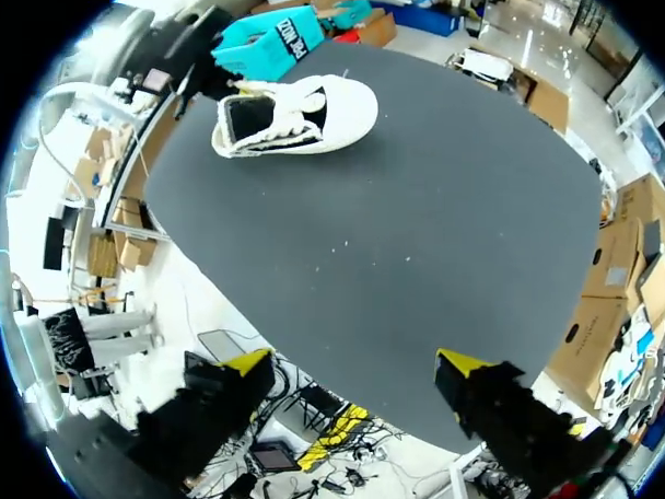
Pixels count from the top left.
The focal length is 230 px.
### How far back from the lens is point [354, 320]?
33.8cm

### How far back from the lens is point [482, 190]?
31.1cm

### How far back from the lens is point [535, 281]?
26.5cm

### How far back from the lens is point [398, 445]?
90.6cm

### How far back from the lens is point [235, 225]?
42.7cm

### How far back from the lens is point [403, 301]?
32.3cm

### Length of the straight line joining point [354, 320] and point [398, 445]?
119.6cm

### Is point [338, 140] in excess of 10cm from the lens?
Yep

